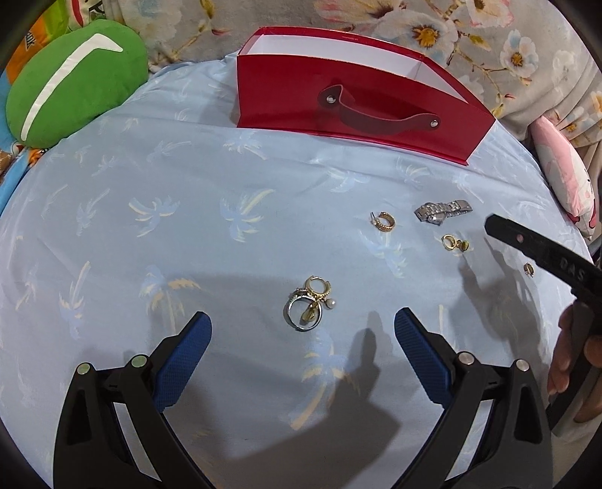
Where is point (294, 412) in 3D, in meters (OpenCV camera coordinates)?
(-0.003, 0.087, 0.097)

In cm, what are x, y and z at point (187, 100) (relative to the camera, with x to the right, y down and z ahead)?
(-17.1, -21.7, 26.9)

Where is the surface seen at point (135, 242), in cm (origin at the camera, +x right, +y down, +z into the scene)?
(-12.2, -0.2, 13.9)

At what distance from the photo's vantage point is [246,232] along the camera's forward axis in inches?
6.12

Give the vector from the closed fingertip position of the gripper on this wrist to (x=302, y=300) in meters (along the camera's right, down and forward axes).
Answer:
(0.001, -0.002, 0.002)

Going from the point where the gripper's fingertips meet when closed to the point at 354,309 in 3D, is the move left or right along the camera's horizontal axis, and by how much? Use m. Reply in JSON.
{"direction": "right", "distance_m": 0.032}

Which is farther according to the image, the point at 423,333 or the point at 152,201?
the point at 152,201

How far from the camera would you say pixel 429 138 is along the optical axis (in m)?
0.24

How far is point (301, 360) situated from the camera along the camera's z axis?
0.372ft

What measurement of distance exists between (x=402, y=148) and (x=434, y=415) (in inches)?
10.72

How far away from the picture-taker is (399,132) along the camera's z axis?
0.769ft

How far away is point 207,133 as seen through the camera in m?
0.22

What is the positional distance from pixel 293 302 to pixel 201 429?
9.1 cm

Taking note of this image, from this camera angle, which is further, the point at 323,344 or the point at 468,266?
the point at 468,266

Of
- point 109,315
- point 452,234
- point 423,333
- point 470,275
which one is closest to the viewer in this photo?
point 423,333

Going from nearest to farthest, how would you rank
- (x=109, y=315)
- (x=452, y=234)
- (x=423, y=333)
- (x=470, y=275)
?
(x=423, y=333) < (x=109, y=315) < (x=470, y=275) < (x=452, y=234)

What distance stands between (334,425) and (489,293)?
16.6cm

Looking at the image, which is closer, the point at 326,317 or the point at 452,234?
the point at 326,317

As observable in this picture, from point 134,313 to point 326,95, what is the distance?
249 millimetres

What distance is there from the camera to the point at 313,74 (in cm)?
17.8

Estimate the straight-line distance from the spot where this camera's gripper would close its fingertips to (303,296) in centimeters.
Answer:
0.5

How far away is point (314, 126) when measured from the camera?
235mm

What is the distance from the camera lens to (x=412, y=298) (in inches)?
5.55

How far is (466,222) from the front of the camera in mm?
195

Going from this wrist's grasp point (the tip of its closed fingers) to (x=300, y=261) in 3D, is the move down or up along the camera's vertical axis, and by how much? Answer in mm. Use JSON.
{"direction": "up", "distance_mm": 24}

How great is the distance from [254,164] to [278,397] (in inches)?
7.09

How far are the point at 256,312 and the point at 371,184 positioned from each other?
149mm
